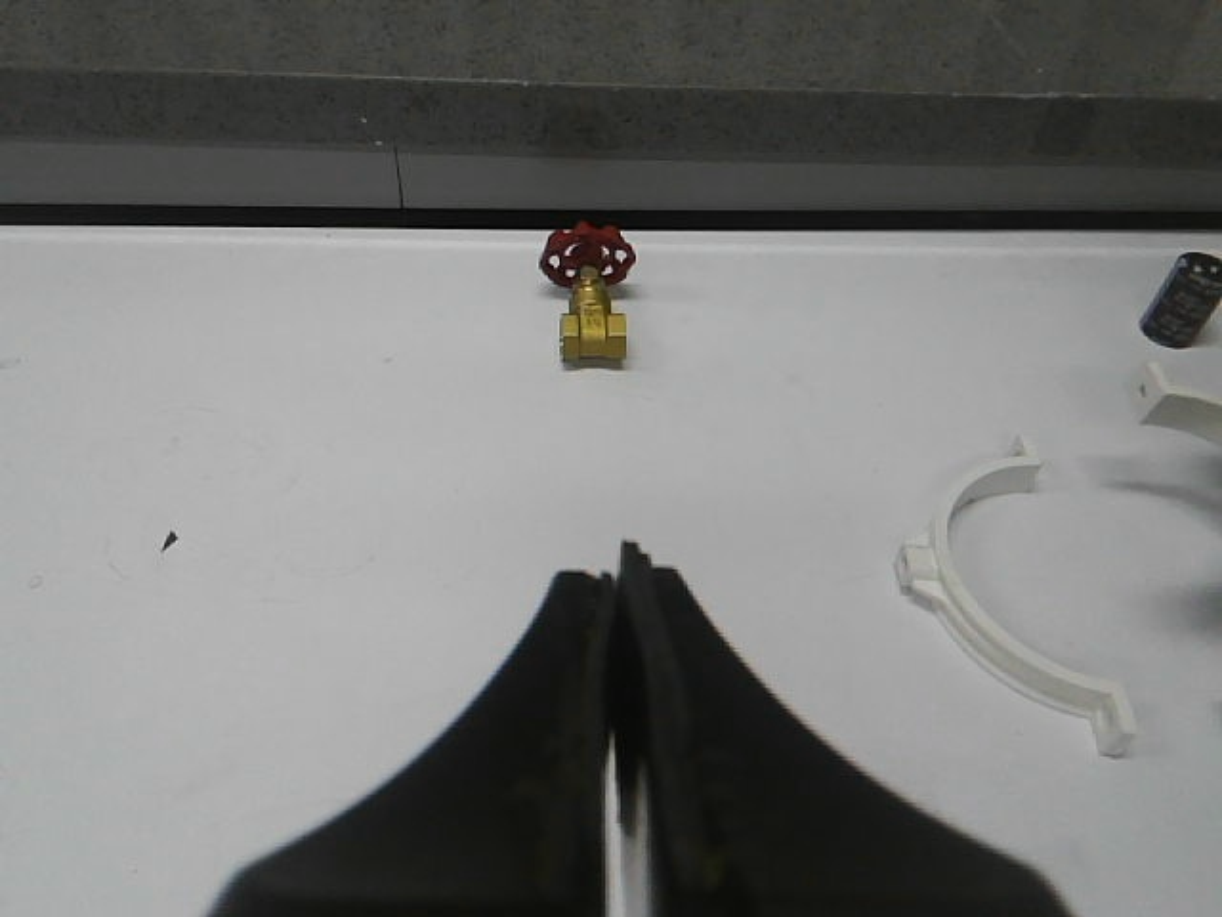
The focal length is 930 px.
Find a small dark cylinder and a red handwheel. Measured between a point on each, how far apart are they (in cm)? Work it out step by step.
Small dark cylinder: pixel (1186, 300), depth ≈ 50.9 cm
Red handwheel: pixel (579, 247), depth ≈ 51.2 cm
Gap in the image plane ≈ 32.9 cm
Depth gap = 51.2 - 50.9 = 0.3 cm
Distance = sqrt(gap in the image plane^2 + depth gap^2) = sqrt(32.9^2 + 0.3^2) = 32.9 cm
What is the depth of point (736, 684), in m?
0.089
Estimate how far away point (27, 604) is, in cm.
38.1
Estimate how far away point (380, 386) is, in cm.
47.8
